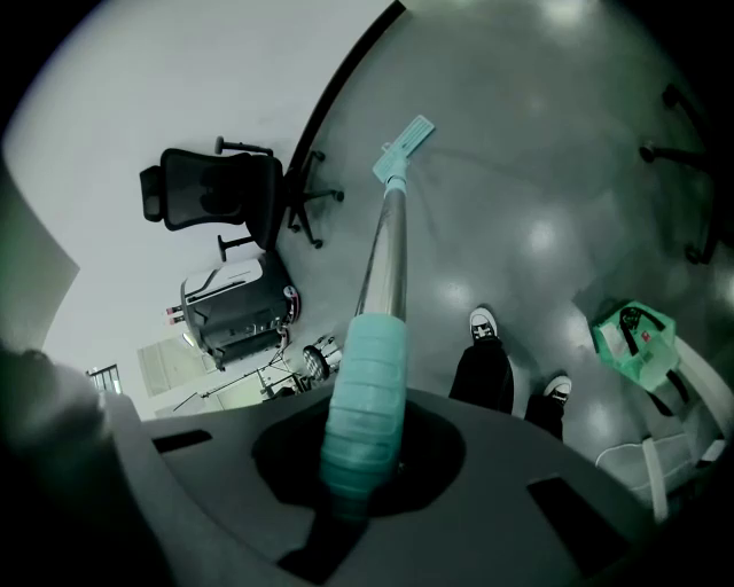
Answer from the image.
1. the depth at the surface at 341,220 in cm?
Roughly 103.7 centimetres.
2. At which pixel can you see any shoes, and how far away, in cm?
483,323, 58.6 centimetres
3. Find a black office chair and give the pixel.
218,189
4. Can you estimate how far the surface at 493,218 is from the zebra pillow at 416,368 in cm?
Zebra pillow not visible.
